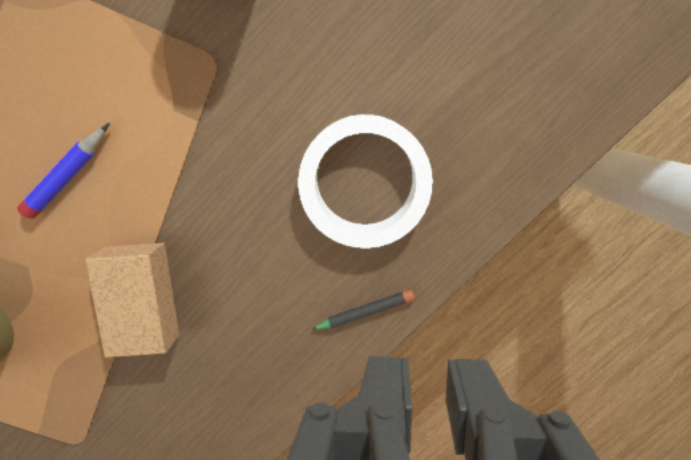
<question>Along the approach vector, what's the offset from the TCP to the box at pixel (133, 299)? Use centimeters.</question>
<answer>20.1 cm</answer>
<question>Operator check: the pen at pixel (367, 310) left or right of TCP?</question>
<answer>left</answer>
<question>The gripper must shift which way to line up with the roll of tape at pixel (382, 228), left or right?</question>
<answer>left</answer>
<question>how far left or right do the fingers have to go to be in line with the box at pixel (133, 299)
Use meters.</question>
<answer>left: 0.200 m</answer>
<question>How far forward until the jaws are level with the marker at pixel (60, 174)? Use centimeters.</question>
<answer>21.6 cm</answer>
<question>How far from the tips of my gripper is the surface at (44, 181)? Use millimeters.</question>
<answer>342 mm</answer>
